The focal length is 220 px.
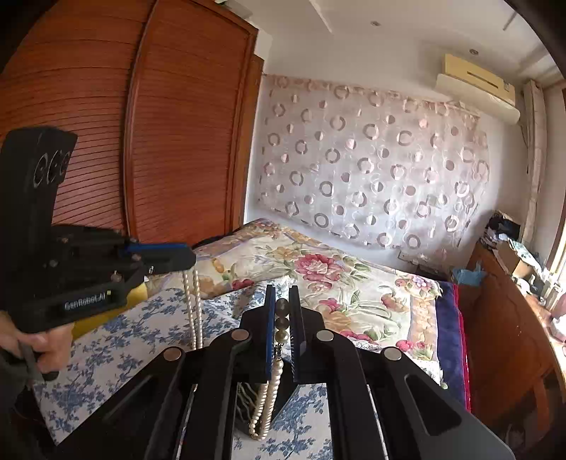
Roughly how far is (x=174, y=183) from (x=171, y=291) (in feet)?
2.219

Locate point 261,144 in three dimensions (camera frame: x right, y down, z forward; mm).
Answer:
(-220, -1007, 2180)

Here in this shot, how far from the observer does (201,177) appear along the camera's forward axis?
111.1cm

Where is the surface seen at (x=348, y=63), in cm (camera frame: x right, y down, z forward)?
(63.9, -168.3, 151.9)

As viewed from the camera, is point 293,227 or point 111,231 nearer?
point 111,231

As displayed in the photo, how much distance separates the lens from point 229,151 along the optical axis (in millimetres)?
1236

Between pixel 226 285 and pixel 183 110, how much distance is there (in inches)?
33.58

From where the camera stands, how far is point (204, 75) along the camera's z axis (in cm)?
82.2

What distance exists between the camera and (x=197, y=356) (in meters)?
0.070

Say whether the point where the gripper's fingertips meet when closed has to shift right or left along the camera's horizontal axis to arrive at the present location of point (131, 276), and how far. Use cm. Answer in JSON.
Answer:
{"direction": "left", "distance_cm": 8.9}

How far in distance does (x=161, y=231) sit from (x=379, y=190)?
175.3cm

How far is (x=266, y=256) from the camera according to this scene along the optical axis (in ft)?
4.065

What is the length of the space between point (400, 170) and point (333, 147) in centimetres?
65.4

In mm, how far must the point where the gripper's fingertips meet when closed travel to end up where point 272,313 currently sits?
36

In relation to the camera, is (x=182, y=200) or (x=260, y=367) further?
(x=182, y=200)

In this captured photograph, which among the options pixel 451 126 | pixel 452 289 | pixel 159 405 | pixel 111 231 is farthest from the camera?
pixel 451 126

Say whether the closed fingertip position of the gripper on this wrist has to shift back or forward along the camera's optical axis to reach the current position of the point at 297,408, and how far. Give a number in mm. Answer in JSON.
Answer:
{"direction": "forward", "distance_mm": 138}

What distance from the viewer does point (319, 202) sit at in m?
2.115

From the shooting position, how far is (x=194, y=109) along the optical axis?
87.9 cm

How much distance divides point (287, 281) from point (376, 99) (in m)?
1.741

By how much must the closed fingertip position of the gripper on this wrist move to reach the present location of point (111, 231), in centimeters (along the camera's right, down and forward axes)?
(-14.6, -4.3, 1.5)

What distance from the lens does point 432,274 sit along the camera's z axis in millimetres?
1670

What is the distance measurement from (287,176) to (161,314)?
77.78 inches

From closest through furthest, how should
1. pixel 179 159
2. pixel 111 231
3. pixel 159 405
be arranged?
pixel 159 405 < pixel 111 231 < pixel 179 159

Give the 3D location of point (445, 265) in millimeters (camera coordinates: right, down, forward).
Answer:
(1561, 256, 1648)

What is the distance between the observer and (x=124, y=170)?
0.681 metres

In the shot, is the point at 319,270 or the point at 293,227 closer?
the point at 319,270
